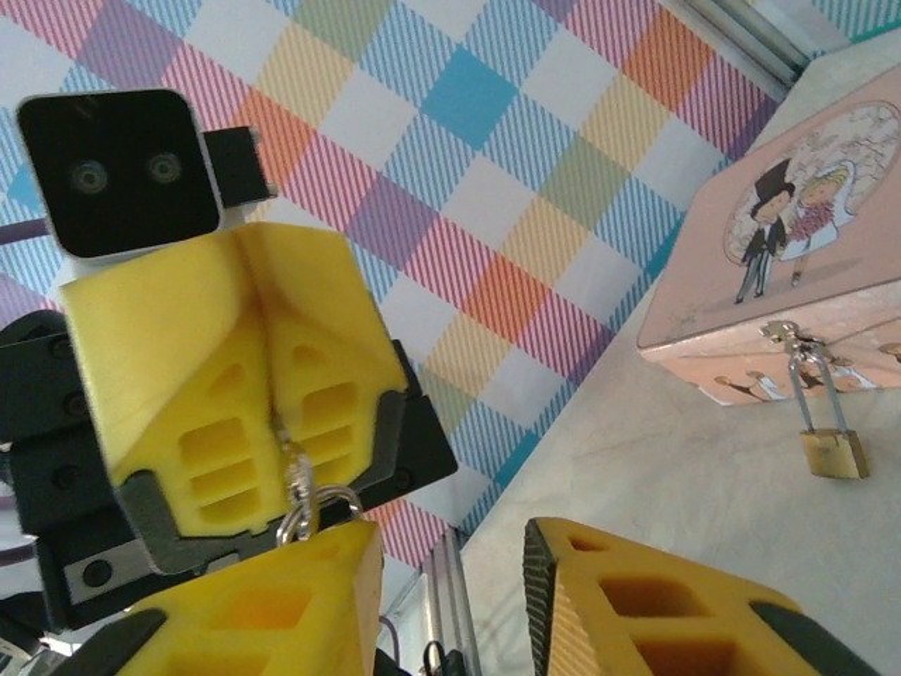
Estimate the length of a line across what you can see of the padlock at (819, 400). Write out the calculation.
True size ≈ 7.4 cm
Endpoints: (805, 349), (842, 478)
Size in the image = √((842 − 805)² + (478 − 349)²) = 134 px
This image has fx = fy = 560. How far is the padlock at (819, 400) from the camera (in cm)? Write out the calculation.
Depth = focal length × true size ÷ size in the image = 560 × 7.4 ÷ 134 = 30.9 cm
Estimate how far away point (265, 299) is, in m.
0.073
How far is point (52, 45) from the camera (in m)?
0.610
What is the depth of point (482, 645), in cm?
54.1
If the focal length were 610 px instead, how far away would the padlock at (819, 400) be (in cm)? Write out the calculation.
Depth = focal length × true size ÷ size in the image = 610 × 7.4 ÷ 134 = 33.7 cm
